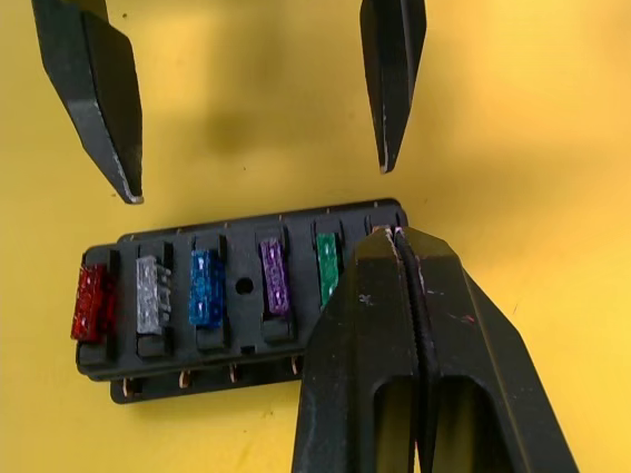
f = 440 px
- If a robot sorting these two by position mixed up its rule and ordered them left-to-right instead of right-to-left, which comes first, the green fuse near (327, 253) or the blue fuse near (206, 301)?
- the blue fuse
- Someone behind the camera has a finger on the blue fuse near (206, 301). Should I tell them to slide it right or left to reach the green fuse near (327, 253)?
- right
